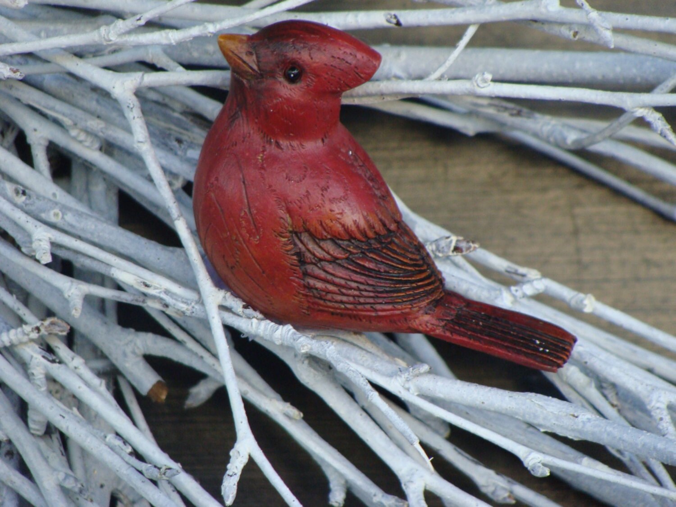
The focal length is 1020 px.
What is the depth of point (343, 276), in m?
0.242
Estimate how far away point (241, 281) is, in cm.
24.4
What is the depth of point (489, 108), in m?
0.291
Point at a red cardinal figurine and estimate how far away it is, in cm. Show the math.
Pixel: (328, 207)
Opposite edges: (220, 37), (547, 370)
Span in pixels = sqrt((547 - 220)^2 + (370 - 37)^2) = 467 px
Real span ≈ 11.0 cm
Depth = focal length * real span / span in pixels = 1020 * 11.0 / 467 = 24.0 cm
